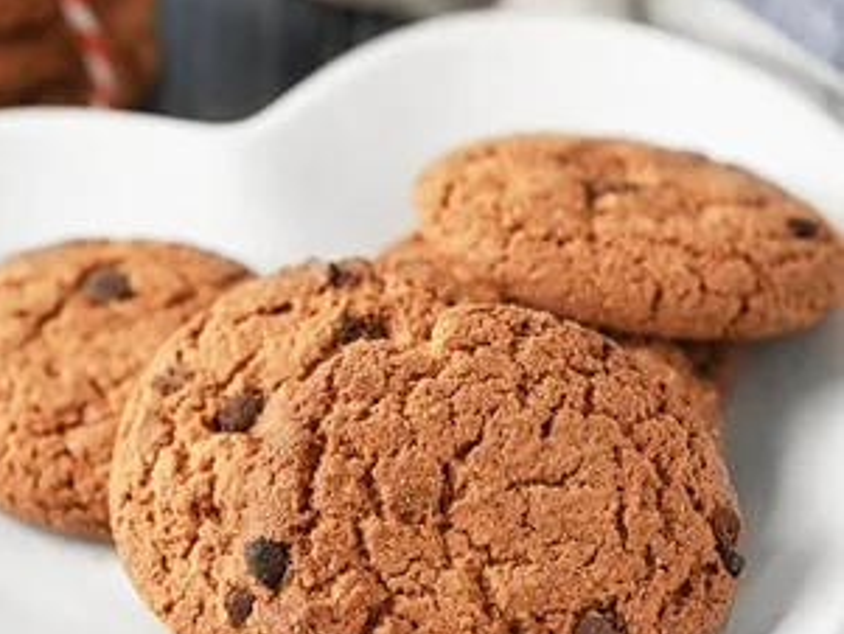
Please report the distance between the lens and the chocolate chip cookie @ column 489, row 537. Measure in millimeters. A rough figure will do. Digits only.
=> 425
